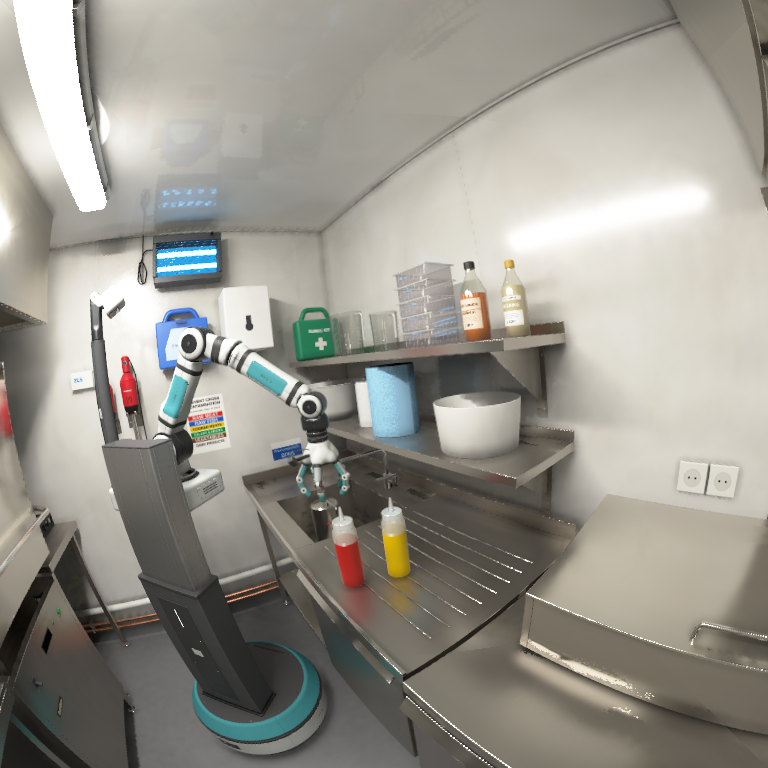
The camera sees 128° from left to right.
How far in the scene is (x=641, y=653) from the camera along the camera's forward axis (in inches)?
12.86

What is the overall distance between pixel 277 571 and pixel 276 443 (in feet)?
2.698

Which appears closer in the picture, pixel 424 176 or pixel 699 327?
pixel 699 327

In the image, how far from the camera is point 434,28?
1.791 feet

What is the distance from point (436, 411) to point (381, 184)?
1.181 metres

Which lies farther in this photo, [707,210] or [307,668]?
[307,668]

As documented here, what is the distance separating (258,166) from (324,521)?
63.91 inches

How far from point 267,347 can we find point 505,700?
5.682ft

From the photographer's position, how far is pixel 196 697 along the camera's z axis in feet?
2.805

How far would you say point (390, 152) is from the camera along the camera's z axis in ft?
4.031

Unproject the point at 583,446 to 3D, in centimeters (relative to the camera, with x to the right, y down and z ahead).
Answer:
(59.4, 18.6, 89.8)

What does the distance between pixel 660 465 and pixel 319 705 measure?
152.8cm

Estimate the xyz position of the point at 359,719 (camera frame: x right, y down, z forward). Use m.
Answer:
(-0.107, 1.471, 1.000)

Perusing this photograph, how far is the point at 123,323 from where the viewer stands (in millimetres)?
1465

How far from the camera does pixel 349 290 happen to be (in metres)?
1.902

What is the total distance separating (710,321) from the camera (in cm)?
54.2

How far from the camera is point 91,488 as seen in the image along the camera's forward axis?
4.421 ft

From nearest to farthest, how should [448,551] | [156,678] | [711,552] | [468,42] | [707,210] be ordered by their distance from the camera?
[711,552]
[707,210]
[468,42]
[448,551]
[156,678]

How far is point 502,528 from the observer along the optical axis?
43.07 inches

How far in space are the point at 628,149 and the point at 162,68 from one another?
1251mm

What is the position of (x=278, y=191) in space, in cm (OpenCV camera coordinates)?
(-51.0, -93.1, 143.8)

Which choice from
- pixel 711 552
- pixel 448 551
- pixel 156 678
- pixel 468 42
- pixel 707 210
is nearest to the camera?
pixel 711 552

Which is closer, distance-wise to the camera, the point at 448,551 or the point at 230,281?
the point at 448,551
